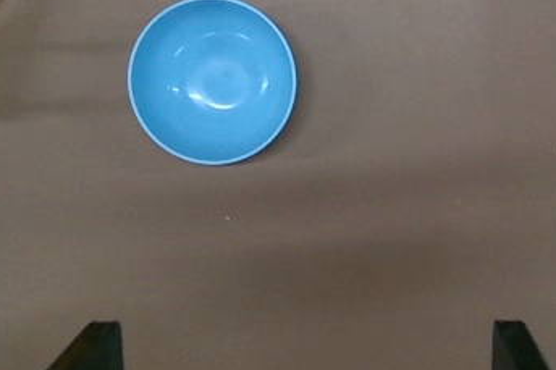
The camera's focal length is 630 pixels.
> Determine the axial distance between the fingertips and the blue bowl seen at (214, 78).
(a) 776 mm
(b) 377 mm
(b) 377 mm
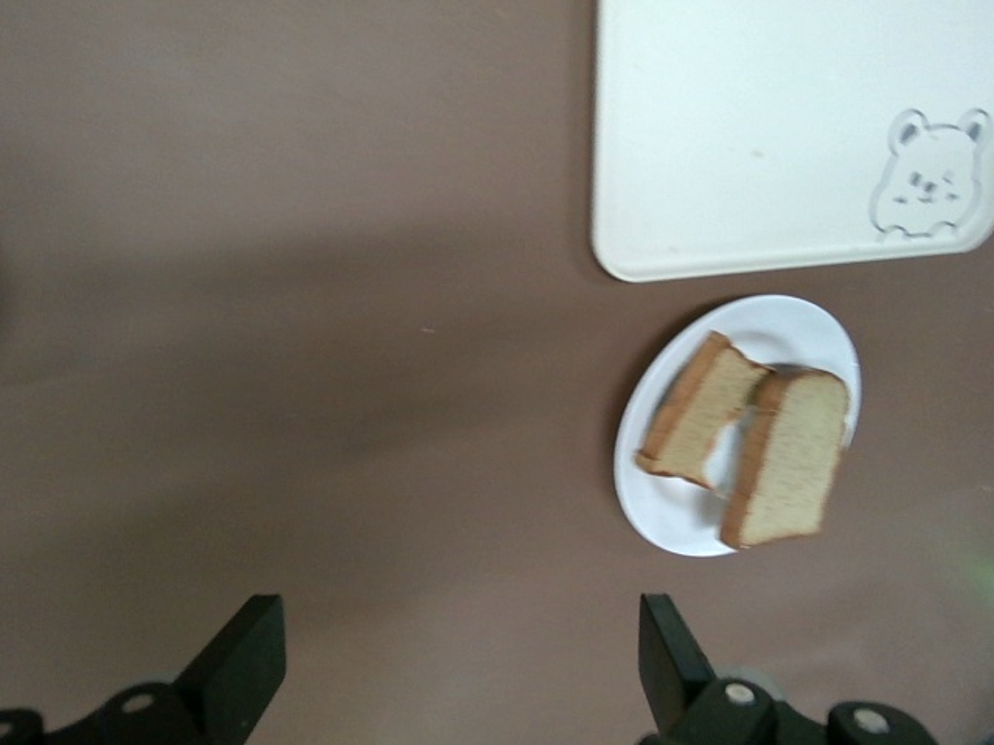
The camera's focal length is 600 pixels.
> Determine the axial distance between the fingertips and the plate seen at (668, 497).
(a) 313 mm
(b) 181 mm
(a) 313 mm
